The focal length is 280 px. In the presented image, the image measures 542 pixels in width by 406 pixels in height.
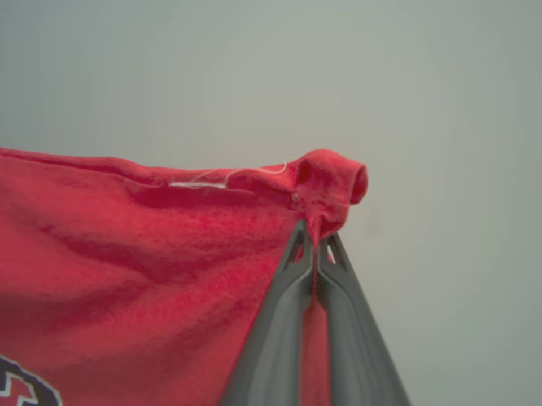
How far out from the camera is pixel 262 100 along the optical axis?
0.31m

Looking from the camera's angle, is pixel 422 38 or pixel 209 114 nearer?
pixel 422 38

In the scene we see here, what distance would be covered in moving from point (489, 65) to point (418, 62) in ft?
0.22

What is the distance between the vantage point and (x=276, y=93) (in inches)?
11.98

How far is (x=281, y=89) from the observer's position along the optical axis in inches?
11.90

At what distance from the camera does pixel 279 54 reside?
0.972 ft

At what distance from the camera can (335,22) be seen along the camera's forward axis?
0.901ft

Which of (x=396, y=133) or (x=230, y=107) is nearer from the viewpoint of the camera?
(x=396, y=133)

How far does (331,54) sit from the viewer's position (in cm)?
28.2

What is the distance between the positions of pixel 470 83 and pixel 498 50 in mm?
38

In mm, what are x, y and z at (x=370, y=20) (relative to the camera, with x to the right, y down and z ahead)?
(99, -183, 264)

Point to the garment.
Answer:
(113,247)

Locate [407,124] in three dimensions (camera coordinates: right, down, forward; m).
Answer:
(0.140, -0.081, 0.271)

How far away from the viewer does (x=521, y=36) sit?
22.7cm

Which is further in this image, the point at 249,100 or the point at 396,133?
the point at 249,100

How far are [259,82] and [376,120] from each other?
0.436 feet

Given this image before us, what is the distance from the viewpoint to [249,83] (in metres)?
0.31

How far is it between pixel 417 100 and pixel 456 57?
5.2cm
